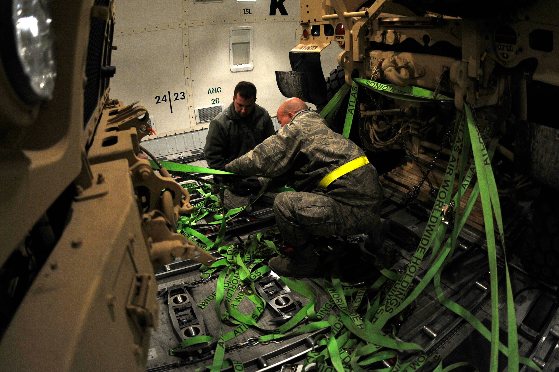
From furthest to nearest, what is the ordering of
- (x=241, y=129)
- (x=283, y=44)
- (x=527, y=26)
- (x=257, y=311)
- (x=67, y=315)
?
(x=283, y=44) → (x=241, y=129) → (x=257, y=311) → (x=527, y=26) → (x=67, y=315)

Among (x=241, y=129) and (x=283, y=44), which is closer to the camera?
(x=241, y=129)

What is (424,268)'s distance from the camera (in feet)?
11.9

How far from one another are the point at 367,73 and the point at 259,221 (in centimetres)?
194

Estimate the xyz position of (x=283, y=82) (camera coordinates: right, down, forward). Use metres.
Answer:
(0.05, -1.38, 5.38)

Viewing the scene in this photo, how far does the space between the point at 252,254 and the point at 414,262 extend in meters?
1.52

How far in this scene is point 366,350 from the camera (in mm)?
2779

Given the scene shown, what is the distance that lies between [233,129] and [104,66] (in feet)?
8.99

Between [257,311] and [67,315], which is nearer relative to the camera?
[67,315]

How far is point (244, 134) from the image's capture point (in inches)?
199

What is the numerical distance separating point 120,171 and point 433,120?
3.19 metres

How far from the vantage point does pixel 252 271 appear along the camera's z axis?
368cm

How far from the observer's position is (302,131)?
11.9 ft

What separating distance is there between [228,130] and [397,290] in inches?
112

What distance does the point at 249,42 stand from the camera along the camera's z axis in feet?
22.2

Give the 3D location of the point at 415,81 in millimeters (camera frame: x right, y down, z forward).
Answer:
(1232, -943, 3668)

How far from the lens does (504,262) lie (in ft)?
11.0

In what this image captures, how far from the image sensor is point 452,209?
3.60 m

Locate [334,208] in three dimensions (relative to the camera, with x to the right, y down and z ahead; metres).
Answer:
(0.46, 0.19, 3.44)

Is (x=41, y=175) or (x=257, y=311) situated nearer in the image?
(x=41, y=175)

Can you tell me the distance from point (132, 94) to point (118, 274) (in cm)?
535

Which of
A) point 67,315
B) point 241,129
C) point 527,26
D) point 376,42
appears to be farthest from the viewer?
point 241,129

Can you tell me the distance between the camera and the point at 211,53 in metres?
6.48
